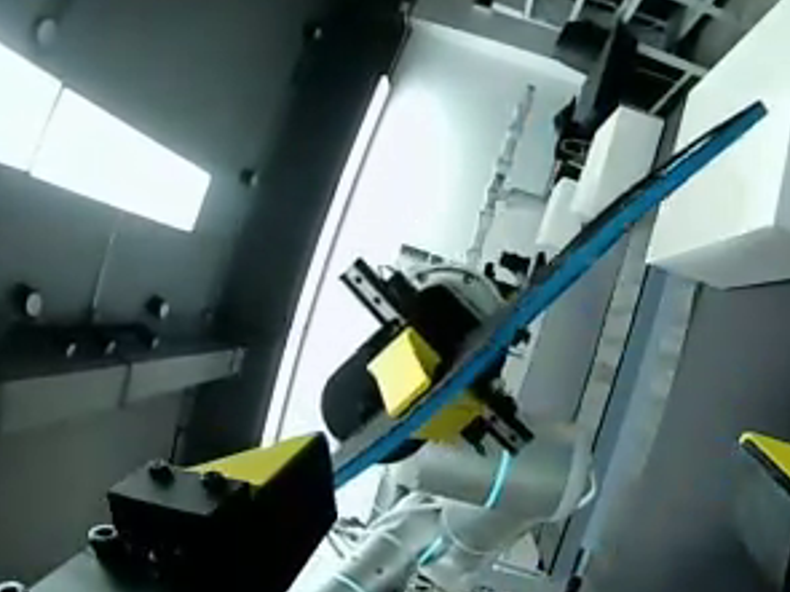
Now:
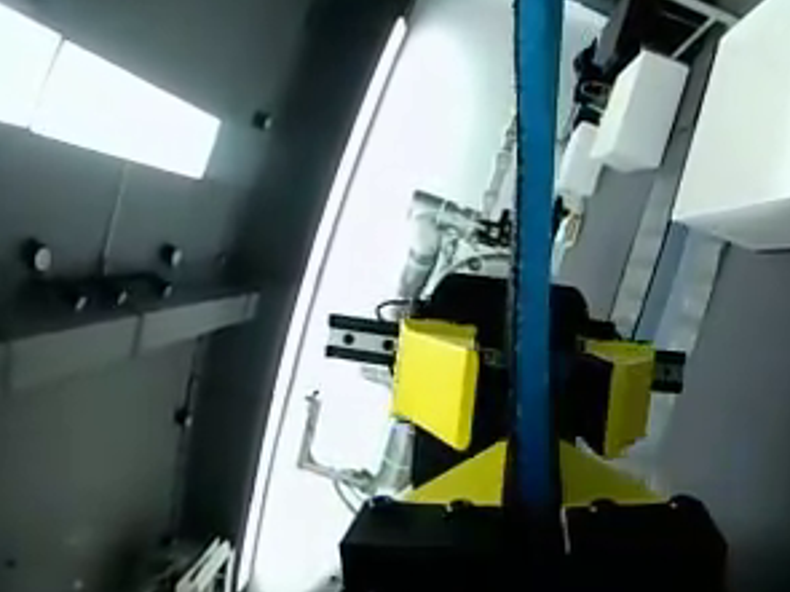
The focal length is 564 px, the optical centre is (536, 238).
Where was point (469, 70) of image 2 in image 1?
[452, 129]
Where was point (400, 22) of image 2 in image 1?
[383, 81]
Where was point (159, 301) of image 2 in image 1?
[147, 352]
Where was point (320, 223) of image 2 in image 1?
[305, 279]
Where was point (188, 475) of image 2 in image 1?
hidden
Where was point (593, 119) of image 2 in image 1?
[573, 174]
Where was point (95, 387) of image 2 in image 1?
[82, 435]
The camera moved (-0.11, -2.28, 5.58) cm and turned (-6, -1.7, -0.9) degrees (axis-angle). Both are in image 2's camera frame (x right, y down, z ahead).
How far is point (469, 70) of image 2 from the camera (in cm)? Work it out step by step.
Same point in image 1: (452, 129)
Lens distortion: small
With the camera's turn undone = (452, 129) rotated by (6, 1.7, 0.9) degrees = (469, 66)
Disparity in y = 66 - 70 = -4 px, too small to triangulate
Estimated depth: about 480.1 cm
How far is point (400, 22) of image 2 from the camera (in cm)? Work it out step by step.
Same point in image 1: (383, 81)
Lens distortion: too large to triangulate
Estimated depth: about 469.6 cm
